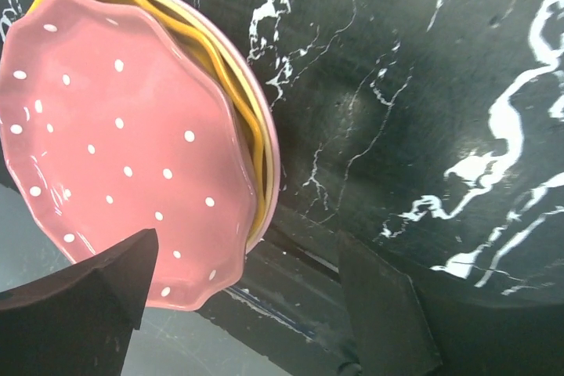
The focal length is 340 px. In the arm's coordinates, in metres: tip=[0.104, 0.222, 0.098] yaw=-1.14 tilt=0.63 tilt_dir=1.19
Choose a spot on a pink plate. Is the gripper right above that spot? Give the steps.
Pink plate: at (124, 149)
Going straight down, the gripper lands at: (305, 170)
Error right in the image ≈ -0.101 m
Error up in the image ≈ 0.015 m
Image right, in the arm's axes = (cos(yaw), sin(yaw)) = (cos(-1.14), sin(-1.14)) = (0.418, -0.909)
Image up, in the arm's axes = (-sin(yaw), cos(yaw)) = (0.909, 0.418)
Move = error right · image right + error up · image up = -0.101 · (0.418, -0.909) + 0.015 · (0.909, 0.418) = (-0.029, 0.098) m
Goal = tip + move = (0.104, 0.222) + (-0.029, 0.098) = (0.075, 0.320) m
Length of the move = √((-0.029)² + 0.098²) = 0.102 m
Lined up (within 0.02 m)? 0.102 ≥ 0.02, so no
